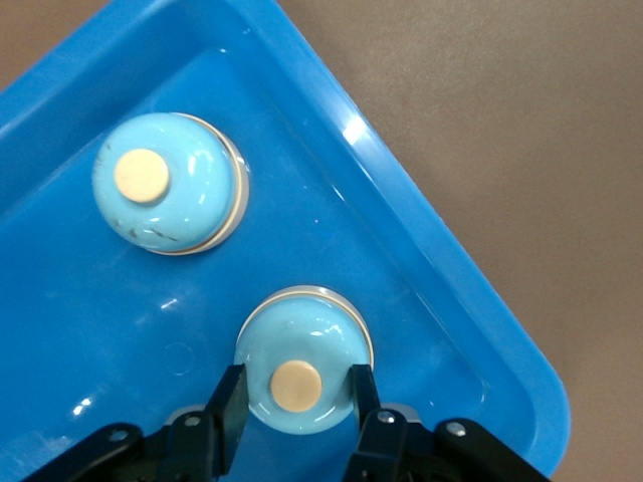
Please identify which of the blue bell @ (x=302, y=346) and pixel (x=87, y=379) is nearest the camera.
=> The blue bell @ (x=302, y=346)
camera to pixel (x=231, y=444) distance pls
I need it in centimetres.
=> Approximately 13.1 cm
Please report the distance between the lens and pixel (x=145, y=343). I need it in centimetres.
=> Approximately 19.3 cm
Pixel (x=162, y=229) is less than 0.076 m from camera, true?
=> Nope
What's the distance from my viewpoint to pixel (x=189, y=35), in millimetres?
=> Approximately 170 mm
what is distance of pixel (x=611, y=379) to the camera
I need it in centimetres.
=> Approximately 19.0 cm
